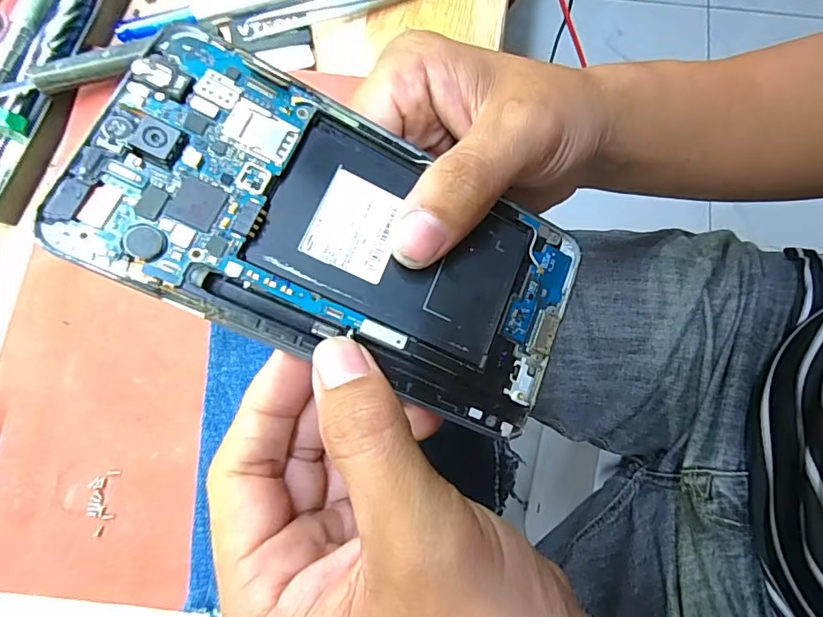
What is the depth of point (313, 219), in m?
0.152
